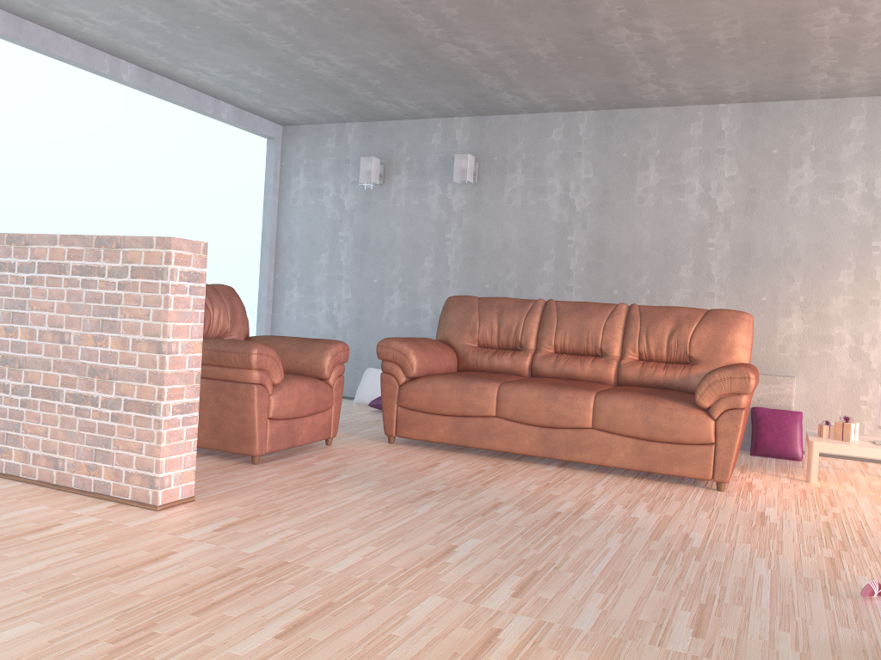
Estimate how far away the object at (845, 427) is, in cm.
439.9
